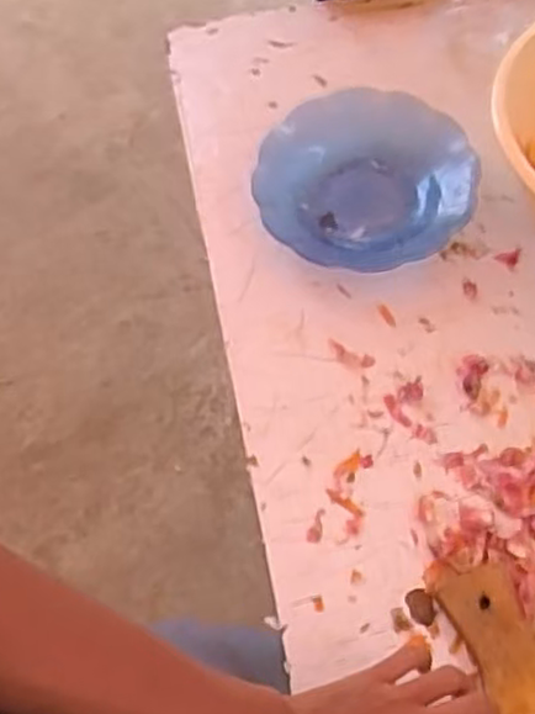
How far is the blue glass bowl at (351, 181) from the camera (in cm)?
71.7
